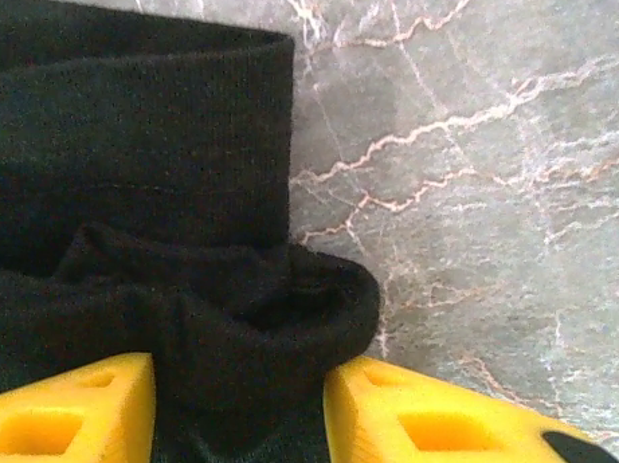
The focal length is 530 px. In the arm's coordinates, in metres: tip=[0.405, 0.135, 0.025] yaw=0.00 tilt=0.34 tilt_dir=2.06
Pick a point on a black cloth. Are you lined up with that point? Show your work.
Black cloth: at (46, 183)
Where the gripper would land: (239, 376)
Error right in the image ≈ -0.035 m
Error up in the image ≈ 0.034 m
Image right, in the arm's axes = (cos(yaw), sin(yaw)) = (cos(0.00), sin(0.00)) = (1.000, 0.000)
Image up, in the arm's axes = (-sin(yaw), cos(yaw)) = (0.000, 1.000)
Move = error right × image right + error up × image up = -0.035 × (1.000, 0.000) + 0.034 × (0.000, 1.000) = (-0.035, 0.034) m
New position = tip + move = (0.405, 0.135) + (-0.035, 0.034) = (0.370, 0.169) m
Distance to move = √((-0.035)² + 0.034²) = 0.049 m
Lined up (within 0.02 m)? 0.049 ≥ 0.02, so no
